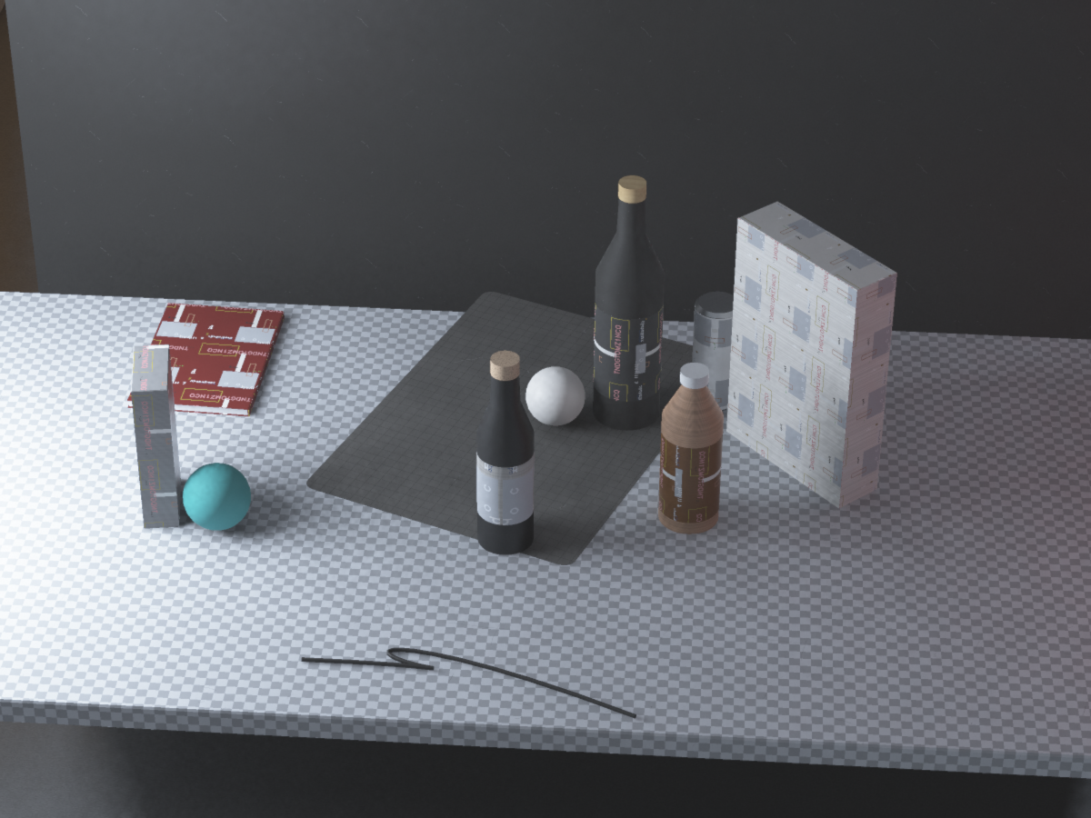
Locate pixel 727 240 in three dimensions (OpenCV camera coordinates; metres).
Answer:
(0.234, -0.217, 3.608)

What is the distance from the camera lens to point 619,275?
305.6 centimetres

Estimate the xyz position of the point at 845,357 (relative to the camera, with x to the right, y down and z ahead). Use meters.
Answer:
(0.315, -0.054, 2.941)

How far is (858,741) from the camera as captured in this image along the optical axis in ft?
8.989

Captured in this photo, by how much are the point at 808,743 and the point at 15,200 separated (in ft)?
8.395

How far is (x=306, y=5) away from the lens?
3.458 meters

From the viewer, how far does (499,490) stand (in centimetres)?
292.8

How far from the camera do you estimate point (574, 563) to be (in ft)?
9.730

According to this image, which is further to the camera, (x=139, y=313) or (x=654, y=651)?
(x=139, y=313)

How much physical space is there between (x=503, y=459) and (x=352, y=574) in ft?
0.673

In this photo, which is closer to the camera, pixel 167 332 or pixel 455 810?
pixel 167 332

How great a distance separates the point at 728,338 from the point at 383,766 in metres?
0.903

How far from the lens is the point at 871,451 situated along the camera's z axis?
3036 mm

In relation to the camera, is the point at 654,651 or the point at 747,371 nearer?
the point at 654,651

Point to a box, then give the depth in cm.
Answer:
(155,435), 294.2 cm

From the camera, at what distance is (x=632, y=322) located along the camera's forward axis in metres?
3.080

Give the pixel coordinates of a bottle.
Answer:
(691, 455)

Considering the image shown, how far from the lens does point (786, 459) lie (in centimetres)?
309.1

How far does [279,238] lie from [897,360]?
860 mm
